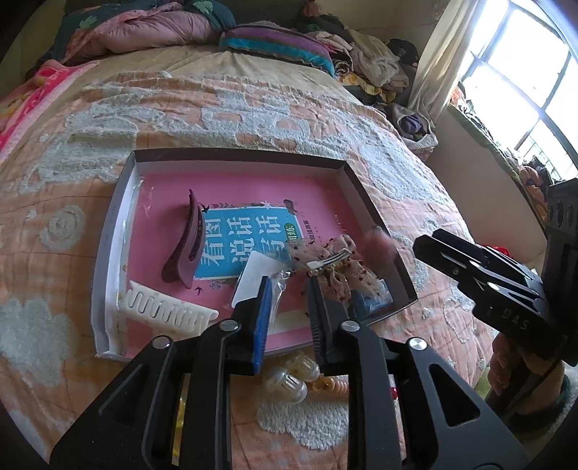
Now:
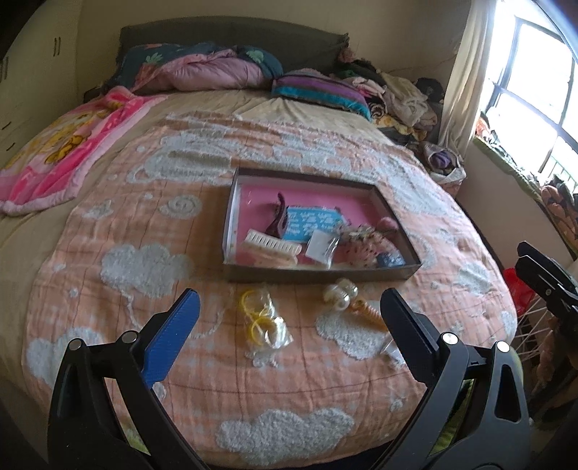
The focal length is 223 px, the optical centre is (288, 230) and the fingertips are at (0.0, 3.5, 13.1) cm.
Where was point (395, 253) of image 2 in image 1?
[381, 289]
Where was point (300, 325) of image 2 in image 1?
[235, 422]
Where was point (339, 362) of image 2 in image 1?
[296, 459]
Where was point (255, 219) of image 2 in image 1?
[155, 241]
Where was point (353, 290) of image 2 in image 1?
[313, 370]
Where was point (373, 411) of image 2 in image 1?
out of view
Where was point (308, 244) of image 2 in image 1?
[237, 283]
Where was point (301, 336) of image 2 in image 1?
[238, 435]
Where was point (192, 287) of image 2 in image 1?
[80, 373]
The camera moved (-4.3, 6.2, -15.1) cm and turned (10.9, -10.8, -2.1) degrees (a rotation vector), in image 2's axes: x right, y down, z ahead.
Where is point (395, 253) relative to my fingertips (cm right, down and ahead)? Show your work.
Match in image 1: (381, 289)
Lens distortion: small
Corrected for the turn = (381, 289) rotated by (-10.9, 10.8, 2.1) degrees = (442, 352)
Disparity in y = 352 − 253 = 99 px
Pixels from centre = 352 − 230 = 122 px
Depth = (focal length × move down − pixels from centre × move ahead) / disparity = (223 × 6.2 − 122 × (-15.1)) / 99 = (1382.6 − (-1842.2)) / 99 = 3224.8 / 99 = 32.6 cm
Right of the camera ≈ 17.2 cm
Down from the camera ≈ 3.6 cm
Offset = (right, down, depth) − fingertips = (17.2, 3.6, 32.6) − (0.0, 3.5, 13.1) = (17.2, 0.1, 19.5) cm
Would closing now pinch that exact spot? no
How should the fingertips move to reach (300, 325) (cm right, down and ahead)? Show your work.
Match in image 1: (235, 422)
Lens distortion: too large to triangulate
Depth ≈ 25.3 cm
Right of the camera ≈ 1.5 cm
Down from the camera ≈ 11.5 cm
Offset = (right, down, depth) − fingertips = (1.5, 11.5, 25.3) − (0.0, 3.5, 13.1) = (1.5, 8.0, 12.2) cm
Would closing now pinch that exact spot? no
